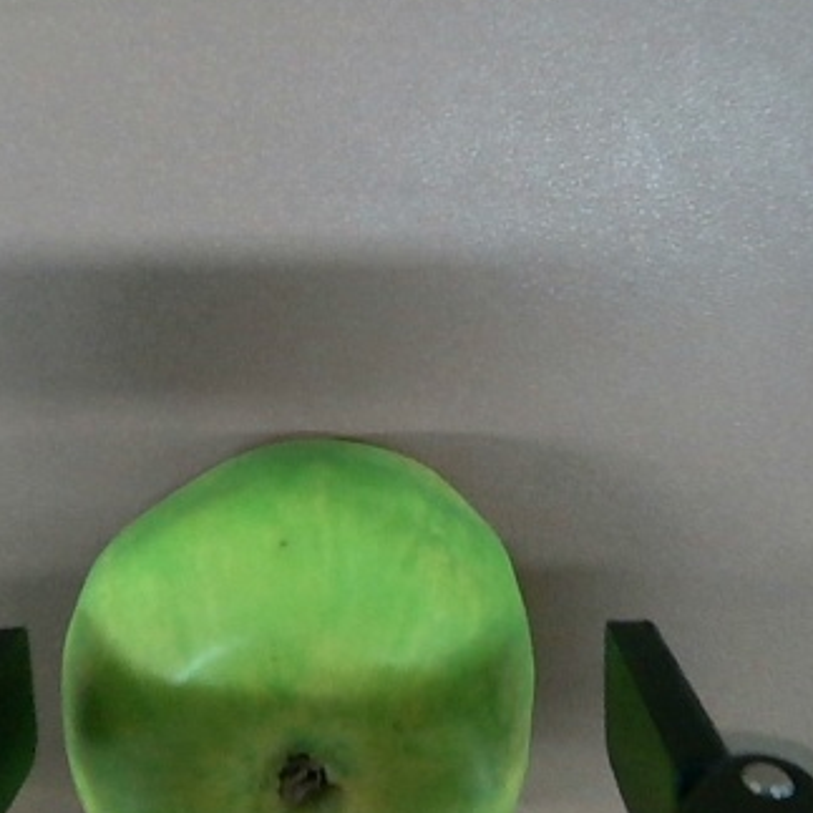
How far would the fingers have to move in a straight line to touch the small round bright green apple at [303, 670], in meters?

0.027

